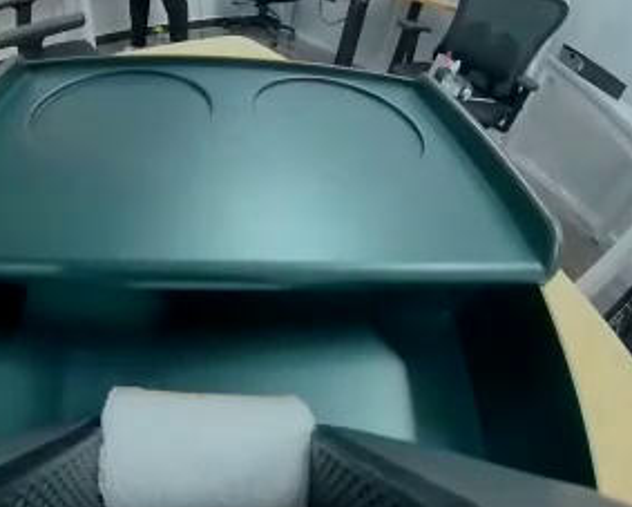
Prompt: the depth at pixel (345, 54)?
a: 181.1 centimetres
b: 261.9 centimetres
Response: a

Prompt: Need the closer of pixel (244, 34) and pixel (182, 65) to the camera.
a: pixel (182, 65)
b: pixel (244, 34)
Response: a

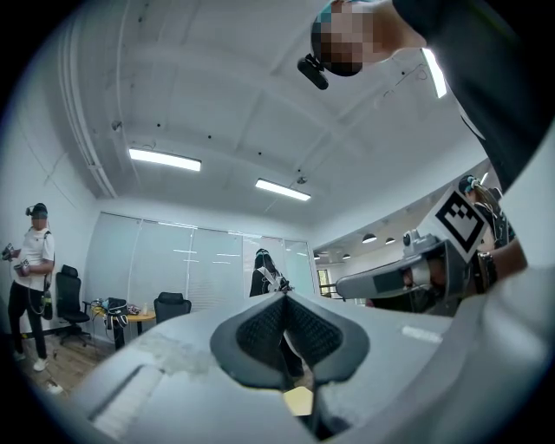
Prompt: the depth at pixel (232, 256)?
a: 172.8 centimetres
b: 246.0 centimetres
Response: b

